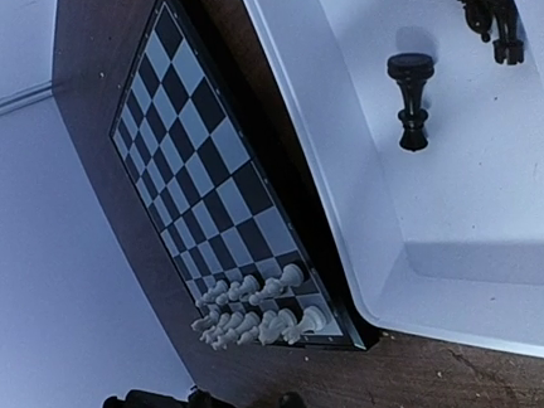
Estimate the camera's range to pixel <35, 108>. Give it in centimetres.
79.4 centimetres
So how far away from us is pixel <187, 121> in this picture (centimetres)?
31.6 centimetres
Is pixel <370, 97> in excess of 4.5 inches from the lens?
yes
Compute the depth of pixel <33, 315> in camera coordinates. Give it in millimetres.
718 millimetres
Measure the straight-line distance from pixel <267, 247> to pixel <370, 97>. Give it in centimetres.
14.2 centimetres
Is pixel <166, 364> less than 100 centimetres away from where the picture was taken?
yes
